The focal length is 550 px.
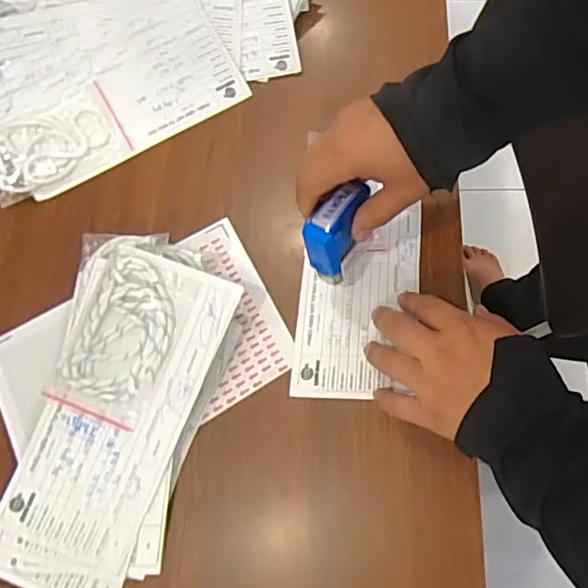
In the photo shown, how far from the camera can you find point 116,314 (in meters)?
0.452

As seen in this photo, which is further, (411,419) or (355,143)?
(411,419)

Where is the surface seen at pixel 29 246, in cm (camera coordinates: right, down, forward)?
(-21.7, -4.7, 53.4)

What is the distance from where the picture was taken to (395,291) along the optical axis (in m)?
0.456

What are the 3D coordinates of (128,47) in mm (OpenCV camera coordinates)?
(-147, -231, 528)

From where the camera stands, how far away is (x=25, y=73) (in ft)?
1.752

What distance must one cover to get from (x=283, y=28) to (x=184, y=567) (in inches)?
18.16

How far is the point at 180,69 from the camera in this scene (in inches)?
20.86

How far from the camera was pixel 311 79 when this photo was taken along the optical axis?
0.530 metres

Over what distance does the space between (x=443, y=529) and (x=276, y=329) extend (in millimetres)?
196

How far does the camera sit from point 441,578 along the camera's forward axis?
15.62 inches

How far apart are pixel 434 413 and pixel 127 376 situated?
0.226 m

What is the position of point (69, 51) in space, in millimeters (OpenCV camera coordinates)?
(-196, -223, 530)

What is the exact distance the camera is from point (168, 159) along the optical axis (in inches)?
20.89

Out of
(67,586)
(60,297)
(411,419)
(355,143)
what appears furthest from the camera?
(60,297)

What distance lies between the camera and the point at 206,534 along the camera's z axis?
441 millimetres

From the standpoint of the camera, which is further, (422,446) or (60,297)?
(60,297)

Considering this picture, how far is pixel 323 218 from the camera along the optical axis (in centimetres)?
38.8

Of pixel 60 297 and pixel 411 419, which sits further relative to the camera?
pixel 60 297

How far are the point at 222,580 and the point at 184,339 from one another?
0.168 metres

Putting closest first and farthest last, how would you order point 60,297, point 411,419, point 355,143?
point 355,143
point 411,419
point 60,297

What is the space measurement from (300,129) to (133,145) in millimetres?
151

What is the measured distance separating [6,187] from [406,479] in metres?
0.416
